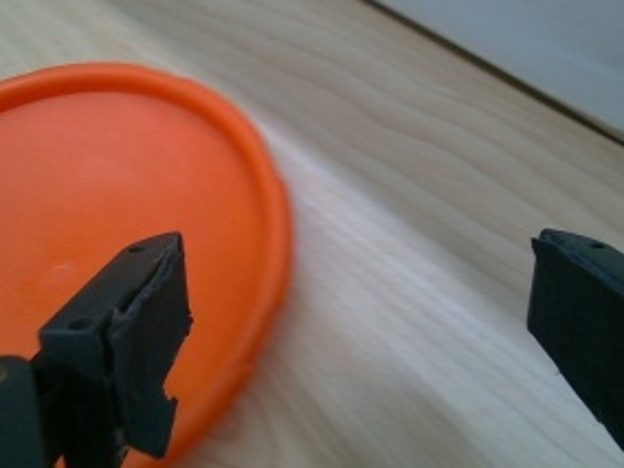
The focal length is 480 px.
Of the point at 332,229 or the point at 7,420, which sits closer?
the point at 7,420

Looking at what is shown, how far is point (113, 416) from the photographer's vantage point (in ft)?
0.21

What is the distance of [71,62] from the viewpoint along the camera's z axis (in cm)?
20.9

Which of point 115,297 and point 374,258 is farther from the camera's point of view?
point 374,258

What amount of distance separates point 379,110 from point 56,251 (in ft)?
0.41

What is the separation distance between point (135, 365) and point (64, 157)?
0.14 m

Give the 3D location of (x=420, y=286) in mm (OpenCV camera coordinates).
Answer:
(34, 16, 149)

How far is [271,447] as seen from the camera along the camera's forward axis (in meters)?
0.13

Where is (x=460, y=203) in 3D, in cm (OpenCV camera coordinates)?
(5.1, -1.1, 16.3)

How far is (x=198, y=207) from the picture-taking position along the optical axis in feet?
0.54

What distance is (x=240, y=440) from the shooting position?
13.0cm

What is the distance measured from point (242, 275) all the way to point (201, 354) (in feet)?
0.09

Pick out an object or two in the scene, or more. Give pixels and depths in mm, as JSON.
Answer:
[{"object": "disc", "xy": [18, 225], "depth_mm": 166}]

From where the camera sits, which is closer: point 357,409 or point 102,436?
point 102,436

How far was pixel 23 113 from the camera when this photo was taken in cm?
19.0

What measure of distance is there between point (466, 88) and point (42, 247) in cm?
16.7

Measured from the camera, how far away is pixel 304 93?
19.2 centimetres

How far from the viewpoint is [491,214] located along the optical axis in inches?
6.29
